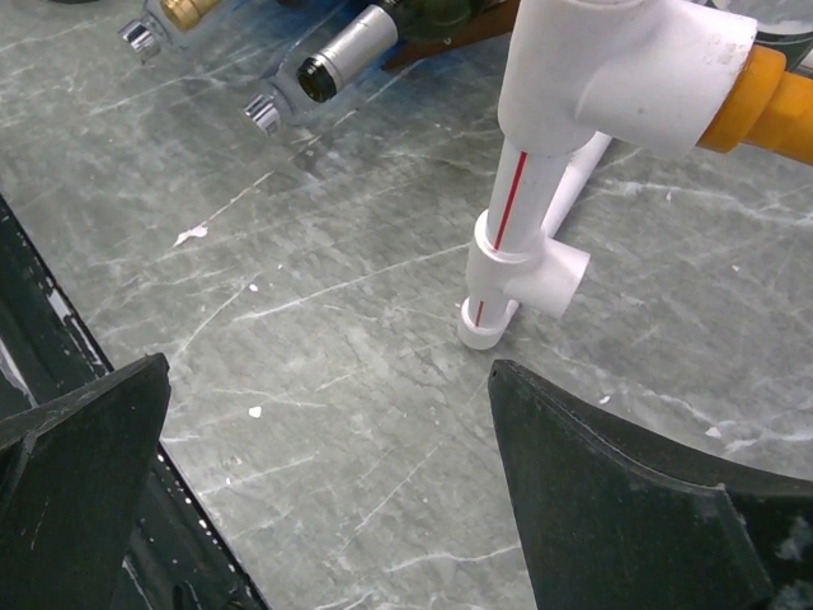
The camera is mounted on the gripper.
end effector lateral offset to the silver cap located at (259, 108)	left by 65 millimetres
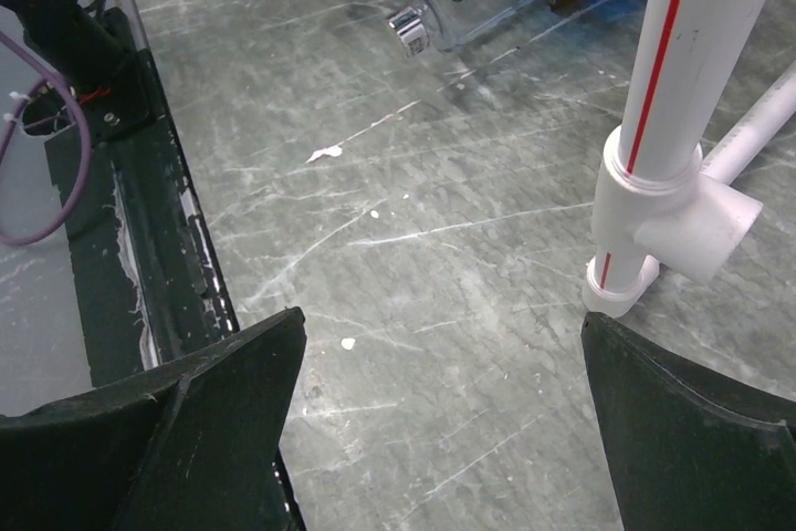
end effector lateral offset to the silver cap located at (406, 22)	left by 34 millimetres
